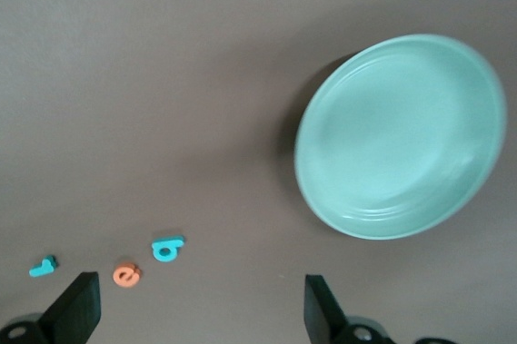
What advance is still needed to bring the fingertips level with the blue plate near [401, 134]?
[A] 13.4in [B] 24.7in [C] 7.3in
C
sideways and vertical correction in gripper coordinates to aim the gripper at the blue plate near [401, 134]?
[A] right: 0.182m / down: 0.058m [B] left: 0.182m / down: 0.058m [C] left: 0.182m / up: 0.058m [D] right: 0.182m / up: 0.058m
D
